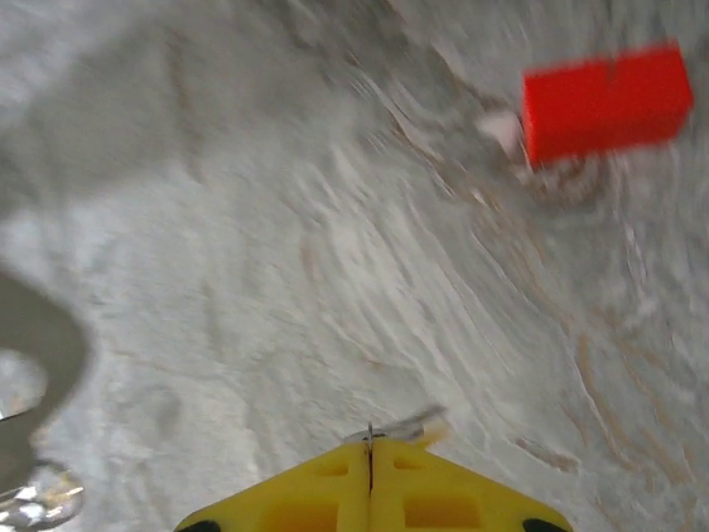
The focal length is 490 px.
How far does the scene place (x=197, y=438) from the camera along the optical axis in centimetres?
23.1

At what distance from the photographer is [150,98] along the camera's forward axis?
0.31m

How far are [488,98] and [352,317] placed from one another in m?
0.13

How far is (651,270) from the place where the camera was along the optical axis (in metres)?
0.20

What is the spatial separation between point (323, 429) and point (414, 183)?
0.403 ft

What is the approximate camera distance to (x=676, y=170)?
0.678 ft

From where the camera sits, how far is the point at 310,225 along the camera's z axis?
250 mm

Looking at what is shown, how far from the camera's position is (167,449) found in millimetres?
233

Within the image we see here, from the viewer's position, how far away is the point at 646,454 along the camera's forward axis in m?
0.18

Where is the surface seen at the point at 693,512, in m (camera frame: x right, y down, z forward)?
(0.120, 0.087, 0.167)

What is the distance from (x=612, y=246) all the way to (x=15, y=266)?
328mm

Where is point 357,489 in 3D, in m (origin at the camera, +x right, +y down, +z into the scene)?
(0.000, 0.033, 0.071)

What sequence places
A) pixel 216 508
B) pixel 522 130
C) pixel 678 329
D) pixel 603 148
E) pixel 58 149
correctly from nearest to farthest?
pixel 216 508, pixel 678 329, pixel 603 148, pixel 522 130, pixel 58 149

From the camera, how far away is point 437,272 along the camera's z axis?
22.3 centimetres

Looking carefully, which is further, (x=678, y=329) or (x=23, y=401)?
(x=23, y=401)

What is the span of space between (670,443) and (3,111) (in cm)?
43.9

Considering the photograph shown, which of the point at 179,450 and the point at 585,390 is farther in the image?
the point at 179,450

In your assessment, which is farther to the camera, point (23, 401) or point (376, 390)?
point (23, 401)

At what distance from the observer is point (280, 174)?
0.870 feet

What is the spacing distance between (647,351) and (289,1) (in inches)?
10.83

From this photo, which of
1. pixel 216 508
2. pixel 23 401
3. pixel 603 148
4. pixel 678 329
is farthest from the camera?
pixel 23 401

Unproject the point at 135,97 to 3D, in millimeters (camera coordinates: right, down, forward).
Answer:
(-139, -107, 317)

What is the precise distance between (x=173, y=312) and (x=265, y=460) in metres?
0.09
